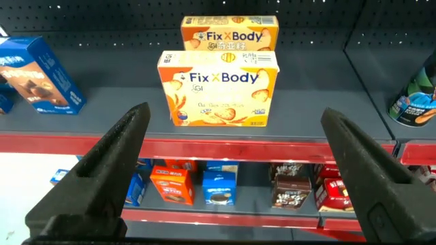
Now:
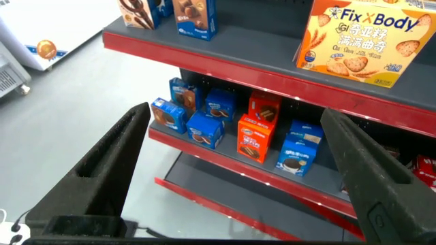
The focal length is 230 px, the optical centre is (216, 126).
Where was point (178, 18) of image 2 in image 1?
[29, 99]
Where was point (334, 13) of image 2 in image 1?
[182, 78]
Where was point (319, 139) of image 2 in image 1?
[236, 167]
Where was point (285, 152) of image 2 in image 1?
[207, 190]
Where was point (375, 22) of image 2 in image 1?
[223, 80]
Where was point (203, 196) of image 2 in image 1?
out of view
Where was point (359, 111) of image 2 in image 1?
[246, 157]
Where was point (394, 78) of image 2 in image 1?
[265, 119]
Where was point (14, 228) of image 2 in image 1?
out of view
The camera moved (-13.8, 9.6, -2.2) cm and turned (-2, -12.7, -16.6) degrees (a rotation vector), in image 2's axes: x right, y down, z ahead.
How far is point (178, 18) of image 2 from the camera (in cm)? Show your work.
Same point in image 1: (29, 99)
Lens distortion: small
Without the rotation = (29, 99) rotated by (2, 12.7, 16.6) degrees = (114, 56)
Shift in x = 114 - 178 = -64 px
Pixels from centre = 114 - 216 = -102 px
Depth = (focal length · move right - pixels from centre · move ahead) / shift = (230 · (-13.8) - (-102) · (-2.2)) / (-64) = (-3174 - 224.4) / (-64) = -3398.4 / (-64) = 53.1 cm
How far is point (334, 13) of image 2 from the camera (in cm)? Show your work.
Same point in image 1: (182, 78)
Lens distortion: small
Without the rotation = (182, 78) rotated by (2, 12.7, 16.6) degrees = (249, 69)
Shift in x = 249 - 334 = -85 px
Pixels from centre = 249 - 216 = 33 px
Depth = (focal length · move right - pixels from centre · move ahead) / shift = (230 · (-13.8) - 33 · (-2.2)) / (-85) = (-3174 - (-72.6)) / (-85) = -3101.4 / (-85) = 36.5 cm
